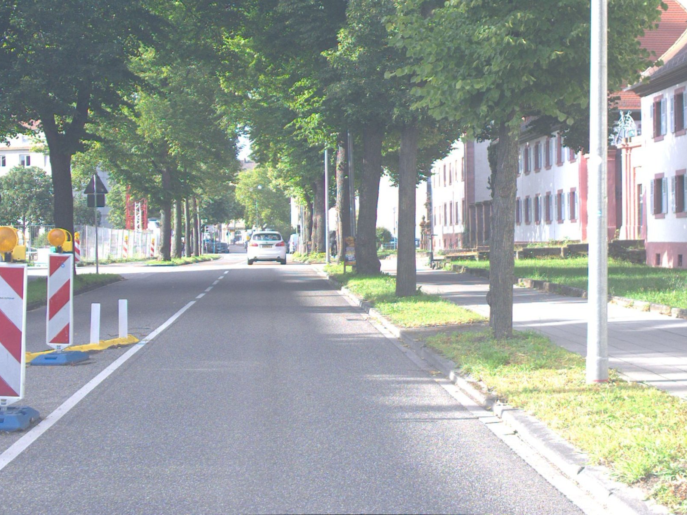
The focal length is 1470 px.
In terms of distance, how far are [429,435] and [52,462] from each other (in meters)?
2.91

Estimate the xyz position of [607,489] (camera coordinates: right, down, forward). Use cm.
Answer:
(155, 135, 863)

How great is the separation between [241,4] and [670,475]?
36.9 m

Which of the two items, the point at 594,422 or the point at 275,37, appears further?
the point at 275,37

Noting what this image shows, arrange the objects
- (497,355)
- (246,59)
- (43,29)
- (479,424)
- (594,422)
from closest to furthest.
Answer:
(594,422), (479,424), (497,355), (43,29), (246,59)

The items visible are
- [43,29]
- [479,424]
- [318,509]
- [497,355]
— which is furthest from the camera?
[43,29]

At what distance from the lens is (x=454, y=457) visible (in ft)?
32.6

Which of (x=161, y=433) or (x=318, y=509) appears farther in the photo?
(x=161, y=433)

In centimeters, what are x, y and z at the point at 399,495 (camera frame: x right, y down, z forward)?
(32, 137, 853)

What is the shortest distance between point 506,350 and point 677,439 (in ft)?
21.9

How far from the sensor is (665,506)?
766cm

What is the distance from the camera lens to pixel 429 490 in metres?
8.73

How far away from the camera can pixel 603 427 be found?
10.6 m

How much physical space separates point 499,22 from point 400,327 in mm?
7238

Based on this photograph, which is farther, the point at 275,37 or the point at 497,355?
the point at 275,37

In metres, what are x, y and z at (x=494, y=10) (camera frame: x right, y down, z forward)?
(1.80, -2.93, 17.52)

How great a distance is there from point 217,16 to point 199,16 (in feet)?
3.43

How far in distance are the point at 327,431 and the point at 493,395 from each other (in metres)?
2.44

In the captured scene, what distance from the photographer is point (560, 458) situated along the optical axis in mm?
9813

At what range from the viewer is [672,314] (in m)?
22.3

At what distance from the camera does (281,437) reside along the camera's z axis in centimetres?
1090

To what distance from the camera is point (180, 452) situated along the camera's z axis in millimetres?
10077

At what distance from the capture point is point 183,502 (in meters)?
8.28
